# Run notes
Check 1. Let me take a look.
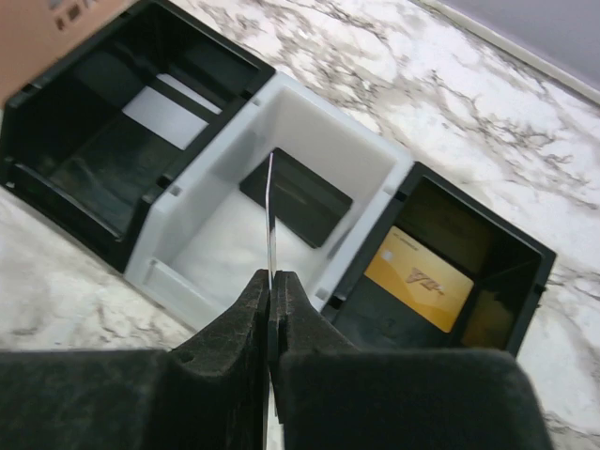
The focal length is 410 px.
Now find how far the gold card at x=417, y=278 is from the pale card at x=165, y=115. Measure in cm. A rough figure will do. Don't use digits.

Twenty-six centimetres.

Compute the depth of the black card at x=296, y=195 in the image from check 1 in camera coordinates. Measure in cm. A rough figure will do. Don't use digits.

Thirty-five centimetres.

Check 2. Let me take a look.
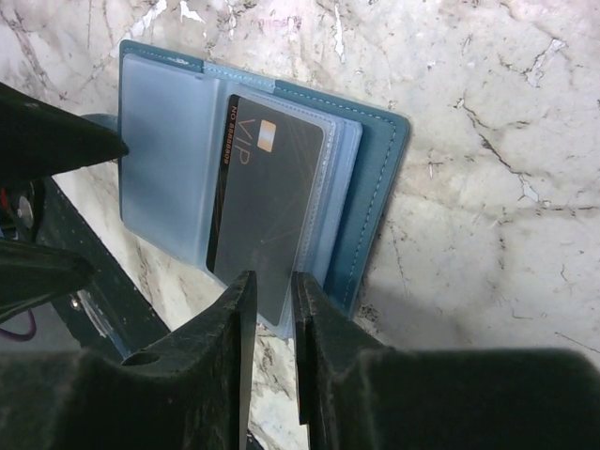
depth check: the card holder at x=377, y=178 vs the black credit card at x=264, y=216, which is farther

The black credit card.

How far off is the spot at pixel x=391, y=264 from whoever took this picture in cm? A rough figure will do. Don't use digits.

Fifteen centimetres.

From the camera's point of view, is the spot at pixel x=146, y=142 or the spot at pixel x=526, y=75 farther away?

The spot at pixel x=146, y=142.

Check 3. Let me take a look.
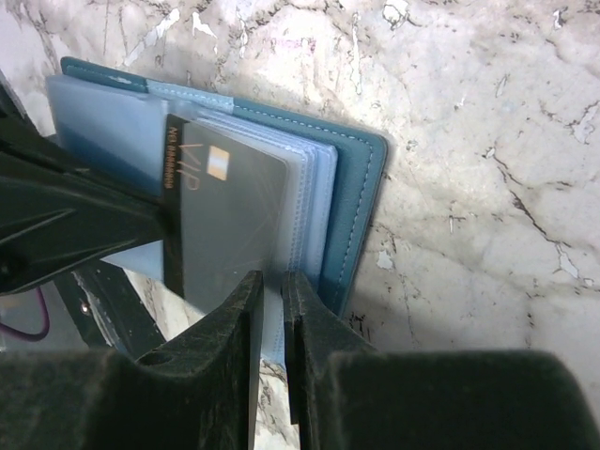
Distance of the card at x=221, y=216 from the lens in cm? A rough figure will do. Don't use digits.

Sixteen centimetres.

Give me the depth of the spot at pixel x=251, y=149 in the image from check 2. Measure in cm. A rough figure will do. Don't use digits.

Seventeen centimetres.

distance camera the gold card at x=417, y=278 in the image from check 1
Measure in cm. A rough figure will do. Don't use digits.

Thirty-four centimetres.

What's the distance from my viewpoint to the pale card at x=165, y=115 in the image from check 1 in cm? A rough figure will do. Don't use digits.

Thirty-six centimetres.

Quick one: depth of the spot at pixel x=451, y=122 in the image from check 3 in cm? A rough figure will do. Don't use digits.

Eleven centimetres.

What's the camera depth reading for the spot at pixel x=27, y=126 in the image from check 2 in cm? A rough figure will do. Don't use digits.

Seventeen centimetres.

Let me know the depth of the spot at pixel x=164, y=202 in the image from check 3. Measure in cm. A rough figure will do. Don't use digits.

Seventeen centimetres.

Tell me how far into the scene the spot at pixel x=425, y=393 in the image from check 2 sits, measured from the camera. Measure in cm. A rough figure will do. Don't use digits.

Three centimetres.

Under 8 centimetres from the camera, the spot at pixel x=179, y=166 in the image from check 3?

No.

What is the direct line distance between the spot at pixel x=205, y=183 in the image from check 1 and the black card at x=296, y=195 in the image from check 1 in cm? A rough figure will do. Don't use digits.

Ten centimetres.

